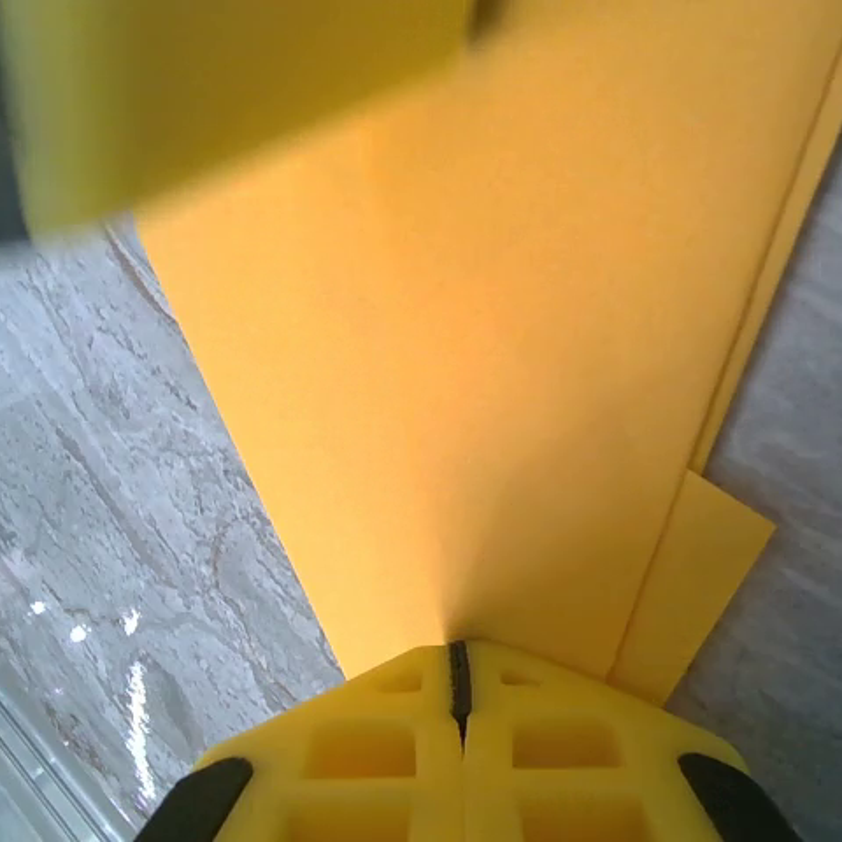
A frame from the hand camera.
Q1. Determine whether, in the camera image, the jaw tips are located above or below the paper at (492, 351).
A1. below

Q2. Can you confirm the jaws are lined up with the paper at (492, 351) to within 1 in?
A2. no

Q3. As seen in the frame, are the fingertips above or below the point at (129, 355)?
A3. below

